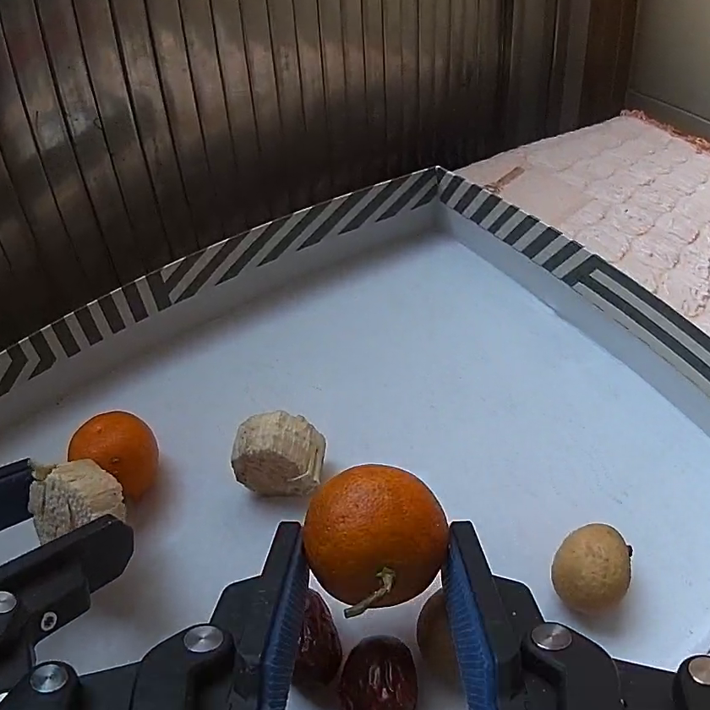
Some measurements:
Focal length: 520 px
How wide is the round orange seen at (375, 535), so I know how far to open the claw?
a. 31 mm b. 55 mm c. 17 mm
a
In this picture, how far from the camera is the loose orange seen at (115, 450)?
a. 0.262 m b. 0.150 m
b
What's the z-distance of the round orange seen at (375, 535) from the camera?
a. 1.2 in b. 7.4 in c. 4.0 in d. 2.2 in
c
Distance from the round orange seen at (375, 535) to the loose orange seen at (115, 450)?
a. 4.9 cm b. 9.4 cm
b
